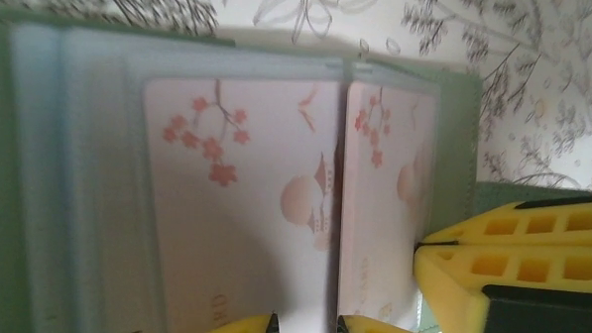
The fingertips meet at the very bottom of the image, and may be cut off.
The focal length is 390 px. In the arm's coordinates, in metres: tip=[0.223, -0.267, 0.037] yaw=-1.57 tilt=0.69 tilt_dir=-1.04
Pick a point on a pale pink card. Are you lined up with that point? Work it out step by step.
Pale pink card: pixel (243, 150)
Going straight down, the gripper lands at: (295, 324)
Offset right in the image ≈ -0.014 m
Offset up in the image ≈ 0.045 m
Image right, in the arm's axes = (cos(yaw), sin(yaw)) = (cos(-1.57), sin(-1.57)) = (0.001, -1.000)
Image up, in the arm's axes = (-sin(yaw), cos(yaw)) = (1.000, 0.001)
Move = offset right * image right + offset up * image up = -0.014 * (0.001, -1.000) + 0.045 * (1.000, 0.001) = (0.045, 0.014) m
Target = tip + move = (0.223, -0.267) + (0.045, 0.014) = (0.268, -0.253) m
Length of the move = sqrt(0.045^2 + 0.014^2) = 0.047 m
Lined up (within 0.02 m)? 0.047 >= 0.02, so no
